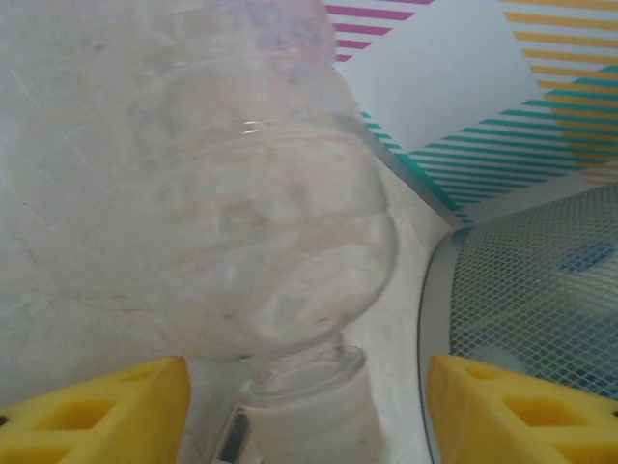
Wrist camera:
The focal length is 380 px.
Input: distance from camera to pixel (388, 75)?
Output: From where the picture was taken, pixel (388, 75) is about 0.212 m away.
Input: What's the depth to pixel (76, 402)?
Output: From the viewpoint of this photo, pixel (76, 402) is 0.069 m away.
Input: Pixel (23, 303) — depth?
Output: Pixel (23, 303) is at a depth of 0.083 m.
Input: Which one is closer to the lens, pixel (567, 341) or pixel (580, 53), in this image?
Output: Comparing pixel (567, 341) and pixel (580, 53), the smaller distance from the camera belongs to pixel (567, 341).
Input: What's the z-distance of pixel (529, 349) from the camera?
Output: The picture puts pixel (529, 349) at a depth of 0.165 m.
